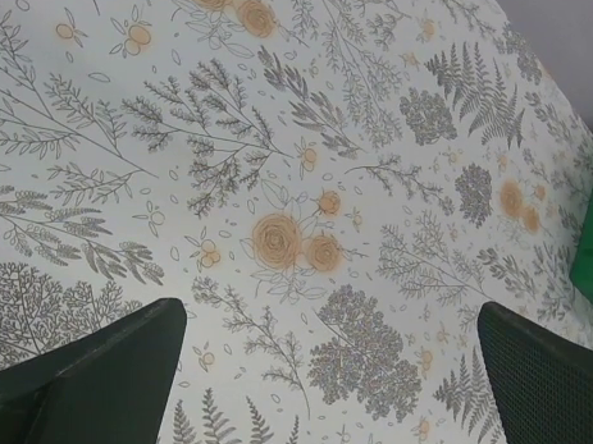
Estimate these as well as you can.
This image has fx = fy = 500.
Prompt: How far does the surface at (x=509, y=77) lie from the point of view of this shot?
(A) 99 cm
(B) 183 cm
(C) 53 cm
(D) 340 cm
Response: (C) 53 cm

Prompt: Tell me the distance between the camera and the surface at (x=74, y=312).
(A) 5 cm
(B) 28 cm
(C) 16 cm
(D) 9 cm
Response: (B) 28 cm

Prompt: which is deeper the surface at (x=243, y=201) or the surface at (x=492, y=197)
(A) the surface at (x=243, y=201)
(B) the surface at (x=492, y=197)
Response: (B) the surface at (x=492, y=197)

